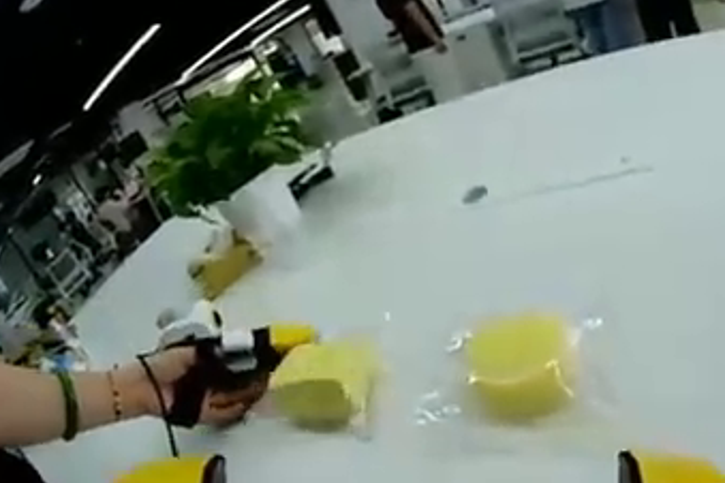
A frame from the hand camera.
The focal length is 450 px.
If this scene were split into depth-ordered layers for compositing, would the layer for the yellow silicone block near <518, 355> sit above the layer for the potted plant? Yes.
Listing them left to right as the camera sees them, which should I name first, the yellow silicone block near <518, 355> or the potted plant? The potted plant.
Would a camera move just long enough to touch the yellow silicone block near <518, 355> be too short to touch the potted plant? Yes.
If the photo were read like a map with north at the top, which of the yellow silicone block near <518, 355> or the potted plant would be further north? The potted plant.
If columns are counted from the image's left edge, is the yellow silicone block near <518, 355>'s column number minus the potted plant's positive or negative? Positive.
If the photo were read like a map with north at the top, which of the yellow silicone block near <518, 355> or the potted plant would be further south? The yellow silicone block.
